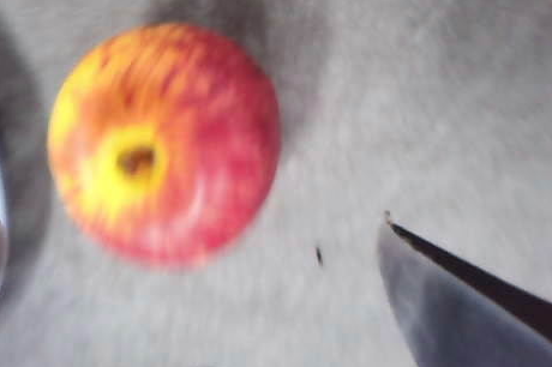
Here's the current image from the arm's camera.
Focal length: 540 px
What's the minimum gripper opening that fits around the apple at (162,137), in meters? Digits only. 0.069
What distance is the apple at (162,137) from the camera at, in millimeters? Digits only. 151
